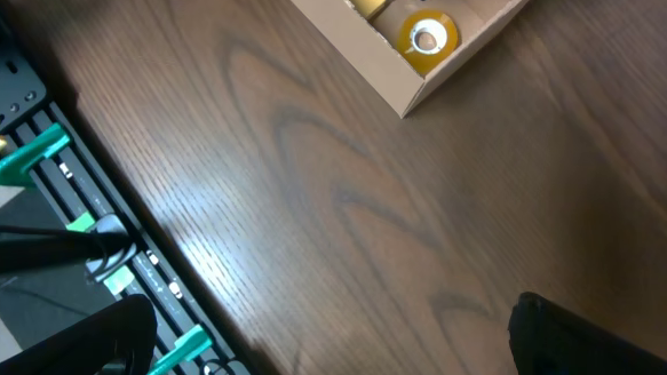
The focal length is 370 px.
How far apart, point to point, are the point at [225, 124] and the point at [398, 241]?
A: 43 centimeters
B: 30 centimeters
C: 21 centimeters
D: 14 centimeters
C
How far apart, point to point, are the point at [249, 348] and the point at [77, 170]?
A: 24 centimeters
B: 48 centimeters
A
How far apart, point to point, are the point at [330, 60] and the point at [143, 162]?
A: 11 centimeters
B: 41 centimeters
C: 21 centimeters
C
Guess how far the point at [249, 348] is from the lens.
A: 35 centimeters
B: 19 centimeters
A
From this vantage point, how far off is the point at [529, 198]?
A: 78 centimeters
B: 36 centimeters
B
